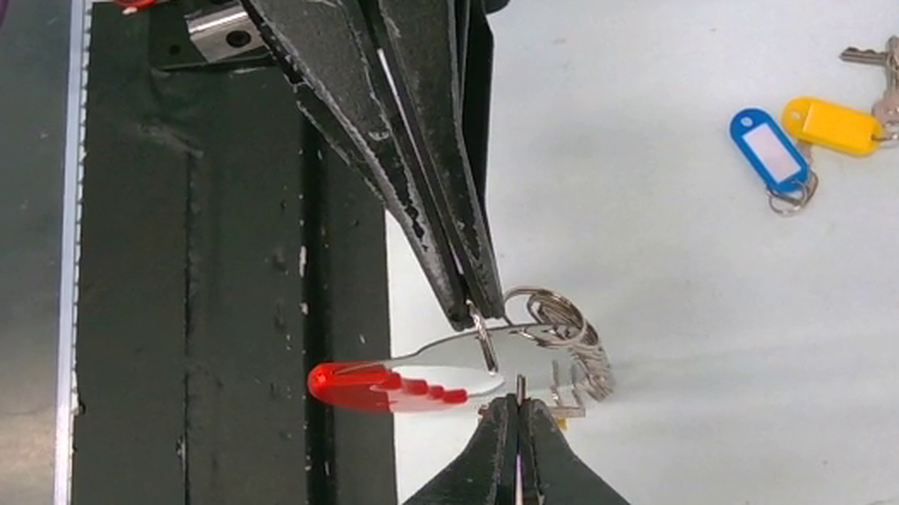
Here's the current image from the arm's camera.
> Jaw opening for the yellow-tagged key at pixel (819, 122) (mm)?
The yellow-tagged key at pixel (819, 122) is approximately 22 mm in width.
> How long is it, the yellow-tagged key at pixel (819, 122) (mm)?
The object referred to as the yellow-tagged key at pixel (819, 122) is roughly 49 mm long.
